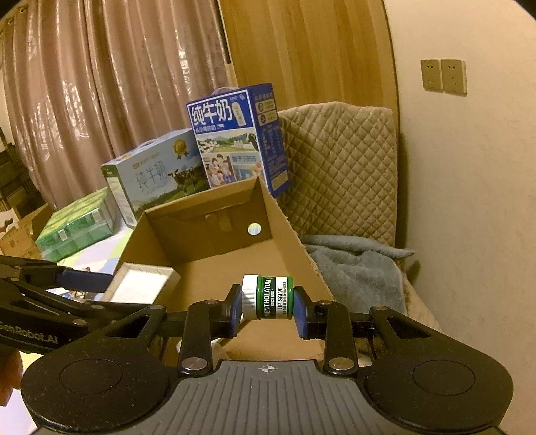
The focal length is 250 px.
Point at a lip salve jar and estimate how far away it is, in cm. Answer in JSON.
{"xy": [267, 296], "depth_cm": 12.8}
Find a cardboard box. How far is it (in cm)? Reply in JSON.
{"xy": [198, 234], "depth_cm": 44.3}
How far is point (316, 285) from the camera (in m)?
0.207
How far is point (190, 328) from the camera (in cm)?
7.7
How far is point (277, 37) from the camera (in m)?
0.545
